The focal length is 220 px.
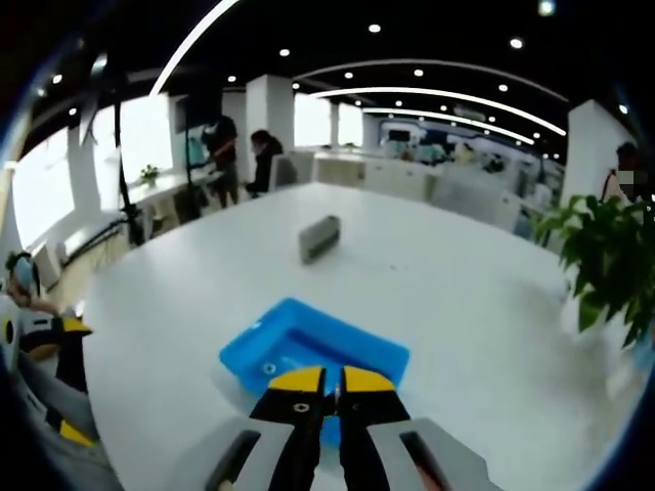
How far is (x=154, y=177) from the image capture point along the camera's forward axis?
2.010 meters

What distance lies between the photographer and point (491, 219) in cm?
114.2

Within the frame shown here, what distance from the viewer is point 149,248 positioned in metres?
0.501

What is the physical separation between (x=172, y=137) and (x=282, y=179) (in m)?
3.141

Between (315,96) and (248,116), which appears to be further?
(315,96)

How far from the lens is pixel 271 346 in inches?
10.25

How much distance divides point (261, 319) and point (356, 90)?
17.209 ft

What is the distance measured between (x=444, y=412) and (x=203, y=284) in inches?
17.44

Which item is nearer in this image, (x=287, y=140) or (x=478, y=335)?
(x=478, y=335)

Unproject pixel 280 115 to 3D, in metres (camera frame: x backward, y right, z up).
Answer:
(-3.279, -0.917, 2.688)

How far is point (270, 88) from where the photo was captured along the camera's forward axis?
2803 millimetres

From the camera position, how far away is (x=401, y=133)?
14.298 ft

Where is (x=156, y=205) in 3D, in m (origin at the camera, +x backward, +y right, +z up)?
(-2.155, -2.354, 0.747)

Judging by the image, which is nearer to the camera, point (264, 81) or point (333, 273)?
point (333, 273)

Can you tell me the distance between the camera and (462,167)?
117.2 cm

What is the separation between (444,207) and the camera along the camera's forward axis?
1.255m

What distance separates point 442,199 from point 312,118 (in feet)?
15.446
